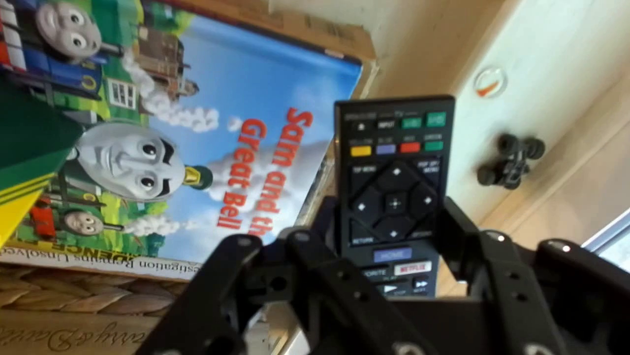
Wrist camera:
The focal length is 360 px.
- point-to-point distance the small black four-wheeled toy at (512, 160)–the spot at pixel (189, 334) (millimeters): 214
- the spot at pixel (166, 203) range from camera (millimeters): 257
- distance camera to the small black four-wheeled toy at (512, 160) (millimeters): 226
